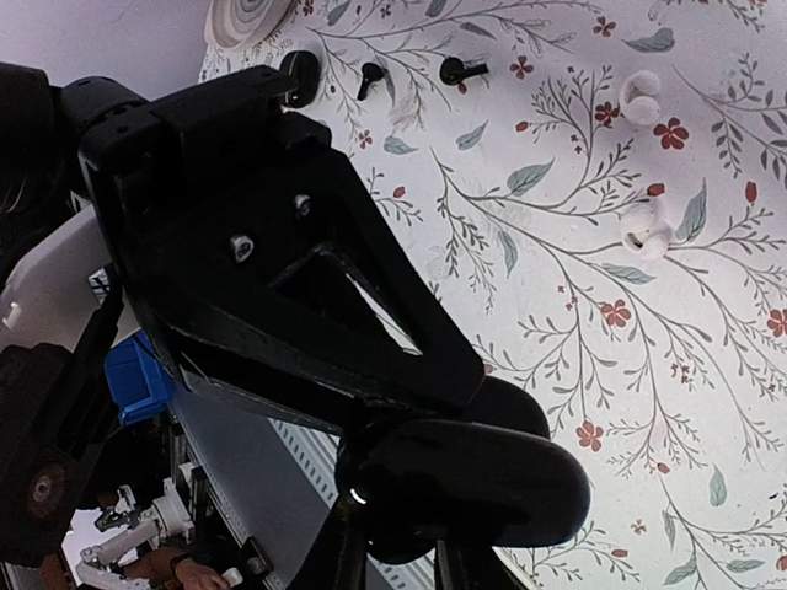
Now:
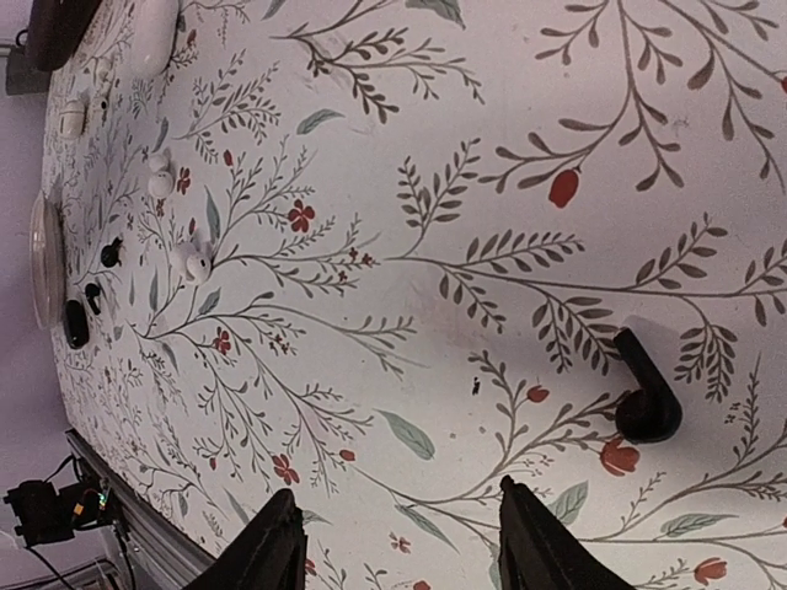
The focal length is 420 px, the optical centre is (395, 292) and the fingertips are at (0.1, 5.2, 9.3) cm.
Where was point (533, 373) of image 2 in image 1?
out of view
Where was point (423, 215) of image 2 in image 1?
out of view
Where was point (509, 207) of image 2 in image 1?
out of view
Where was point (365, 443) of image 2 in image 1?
[685, 472]
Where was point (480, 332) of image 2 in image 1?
out of view
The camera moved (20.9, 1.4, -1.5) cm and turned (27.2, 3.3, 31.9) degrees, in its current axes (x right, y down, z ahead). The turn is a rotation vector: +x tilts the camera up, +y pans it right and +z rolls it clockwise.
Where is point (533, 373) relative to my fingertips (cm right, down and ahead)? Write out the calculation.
In image 1: out of view, so can't triangulate
Depth by eye: about 11.8 cm
Right of the camera: about 4.1 cm
Down from the camera: about 2.4 cm
From the fingertips = (right, down, depth) - fingertips = (4.1, 2.4, 11.8) - (0.1, 5.2, 9.3) = (4.0, -2.8, 2.5) cm
Between the fingers? no
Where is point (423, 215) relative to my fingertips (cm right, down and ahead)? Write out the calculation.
In image 1: out of view, so can't triangulate
Depth by eye: about 13.3 cm
Right of the camera = (x - centre x) * depth / focal length = (423 - 395) * 13.3 / 420 = 0.9 cm
Down from the camera = (y - centre y) * depth / focal length = (215 - 292) * 13.3 / 420 = -2.4 cm
From the fingertips = (right, down, depth) - fingertips = (0.9, -2.4, 13.3) - (0.1, 5.2, 9.3) = (0.8, -7.6, 4.0) cm
Between the fingers? no
